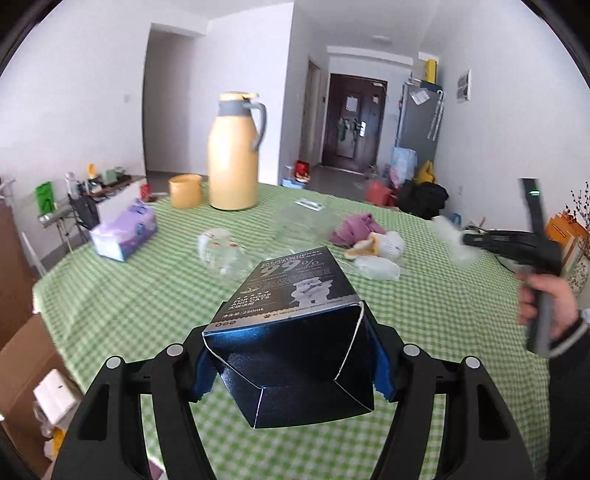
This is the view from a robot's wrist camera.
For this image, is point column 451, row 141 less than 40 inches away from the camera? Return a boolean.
False
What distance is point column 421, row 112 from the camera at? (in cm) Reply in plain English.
Looking through the camera, point column 421, row 112 is about 219.4 centimeters away.
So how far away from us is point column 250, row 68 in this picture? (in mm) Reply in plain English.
In camera coordinates, point column 250, row 68 has a depth of 2220 millimeters.
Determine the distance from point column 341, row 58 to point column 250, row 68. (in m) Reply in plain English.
The Euclidean distance from point column 341, row 58 to point column 250, row 68 measures 2.516 meters.
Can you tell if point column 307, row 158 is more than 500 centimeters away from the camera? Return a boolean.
False
